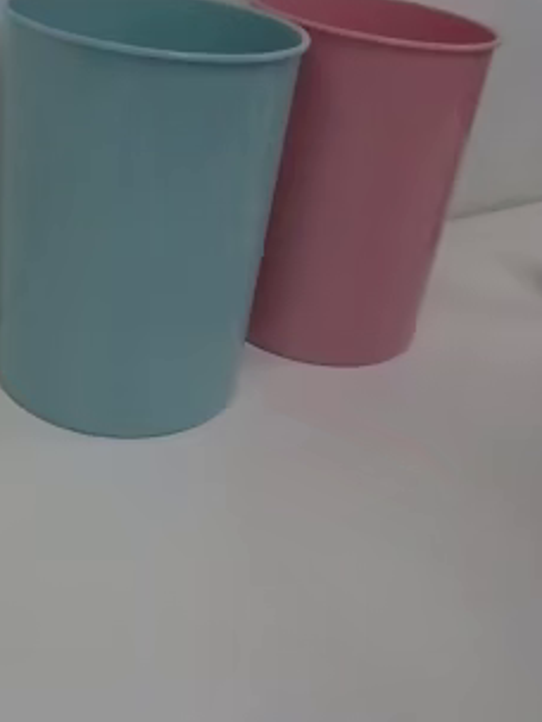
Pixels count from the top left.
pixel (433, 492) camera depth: 515 millimetres.
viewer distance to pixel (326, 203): 561 millimetres.
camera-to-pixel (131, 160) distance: 433 millimetres.
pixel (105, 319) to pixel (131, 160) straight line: 88 millimetres.
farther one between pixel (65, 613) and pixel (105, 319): Pixel (105, 319).
